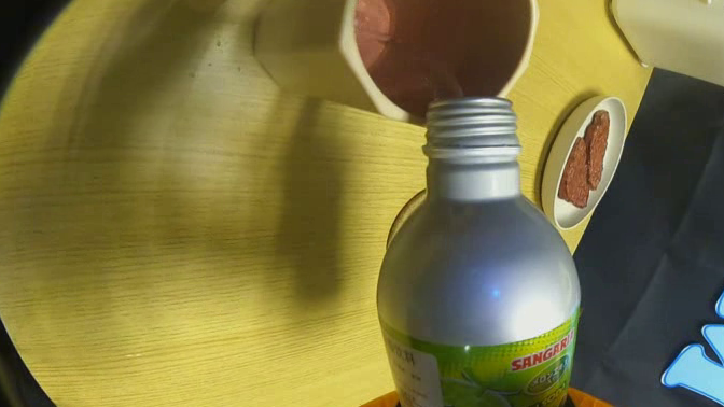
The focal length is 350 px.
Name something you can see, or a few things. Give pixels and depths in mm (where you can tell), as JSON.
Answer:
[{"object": "round yellow wooden table", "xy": [168, 263]}, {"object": "cream toaster", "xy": [682, 19], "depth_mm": 208}, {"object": "small white plate", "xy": [583, 159], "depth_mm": 388}, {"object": "silver aluminium bottle", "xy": [479, 285], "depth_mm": 77}, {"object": "cream faceted cup", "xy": [395, 14]}]

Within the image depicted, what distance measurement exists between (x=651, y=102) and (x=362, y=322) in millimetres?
706

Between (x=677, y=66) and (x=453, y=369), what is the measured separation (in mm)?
552

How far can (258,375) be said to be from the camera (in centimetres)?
28.1

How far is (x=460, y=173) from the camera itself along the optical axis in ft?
0.29

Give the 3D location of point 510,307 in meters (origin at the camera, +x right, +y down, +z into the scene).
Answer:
(0.034, 0.028, 0.074)

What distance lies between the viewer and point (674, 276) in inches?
18.24

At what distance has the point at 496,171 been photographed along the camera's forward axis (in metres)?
0.09

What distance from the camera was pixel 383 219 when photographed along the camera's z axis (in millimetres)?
291

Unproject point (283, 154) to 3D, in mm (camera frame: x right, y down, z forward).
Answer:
(-53, -37, 229)

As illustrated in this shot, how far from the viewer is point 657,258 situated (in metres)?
0.49

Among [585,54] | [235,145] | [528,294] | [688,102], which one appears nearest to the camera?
[528,294]

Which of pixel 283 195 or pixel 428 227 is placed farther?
pixel 283 195

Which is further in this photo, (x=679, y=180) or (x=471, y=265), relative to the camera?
(x=679, y=180)

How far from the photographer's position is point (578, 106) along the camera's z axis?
362mm

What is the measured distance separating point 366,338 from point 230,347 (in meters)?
0.14

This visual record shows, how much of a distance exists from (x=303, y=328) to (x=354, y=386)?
13.6 centimetres

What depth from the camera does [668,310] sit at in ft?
1.52
